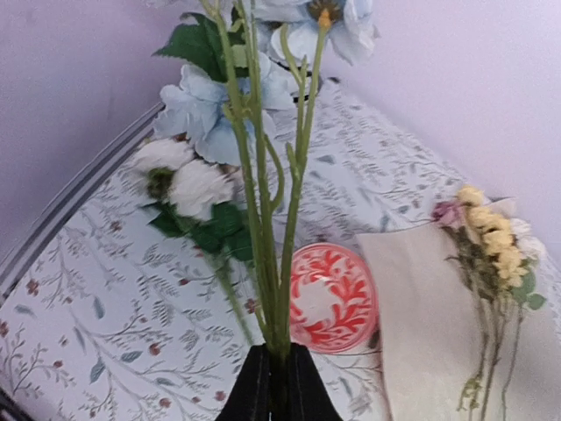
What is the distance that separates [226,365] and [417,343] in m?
0.24

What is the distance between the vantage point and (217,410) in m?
0.25

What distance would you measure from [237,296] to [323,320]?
9.9cm

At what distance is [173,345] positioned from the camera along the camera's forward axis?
0.886 ft

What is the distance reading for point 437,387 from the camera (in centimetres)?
31.1

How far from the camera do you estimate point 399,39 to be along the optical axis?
455mm

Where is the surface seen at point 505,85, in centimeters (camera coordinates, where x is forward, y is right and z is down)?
(40.8, 41.7, -22.2)

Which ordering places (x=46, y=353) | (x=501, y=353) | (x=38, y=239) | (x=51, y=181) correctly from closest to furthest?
(x=46, y=353) → (x=38, y=239) → (x=51, y=181) → (x=501, y=353)

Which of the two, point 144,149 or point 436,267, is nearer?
point 144,149

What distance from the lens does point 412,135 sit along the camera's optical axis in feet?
1.86

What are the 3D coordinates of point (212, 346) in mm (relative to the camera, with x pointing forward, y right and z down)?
(281, -68, 145)

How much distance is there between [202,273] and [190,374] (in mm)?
111

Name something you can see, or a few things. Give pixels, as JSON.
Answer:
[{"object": "pale blue flowers", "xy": [219, 105]}]

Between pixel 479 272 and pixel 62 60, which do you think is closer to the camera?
pixel 62 60

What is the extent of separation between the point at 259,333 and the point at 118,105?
1.176 ft

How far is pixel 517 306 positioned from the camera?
43.1 centimetres

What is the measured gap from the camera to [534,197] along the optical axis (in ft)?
1.70

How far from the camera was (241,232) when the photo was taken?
318mm
